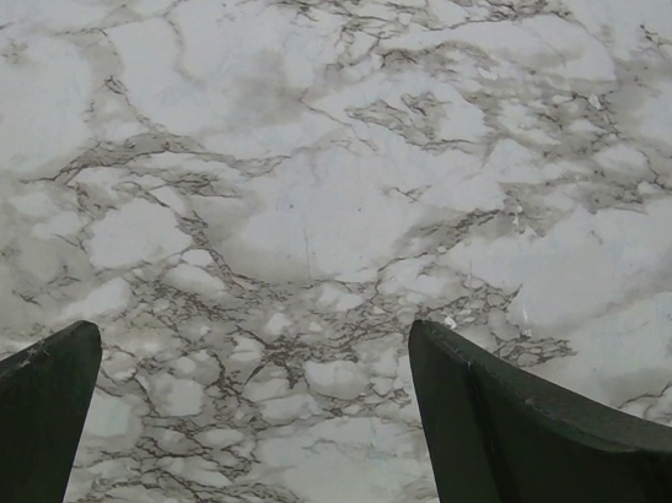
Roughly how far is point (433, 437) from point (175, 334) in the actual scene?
205mm

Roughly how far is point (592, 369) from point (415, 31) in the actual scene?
261mm

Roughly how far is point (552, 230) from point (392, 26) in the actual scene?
179mm

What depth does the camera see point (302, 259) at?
328mm

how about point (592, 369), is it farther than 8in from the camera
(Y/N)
Y

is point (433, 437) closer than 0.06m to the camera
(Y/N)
N

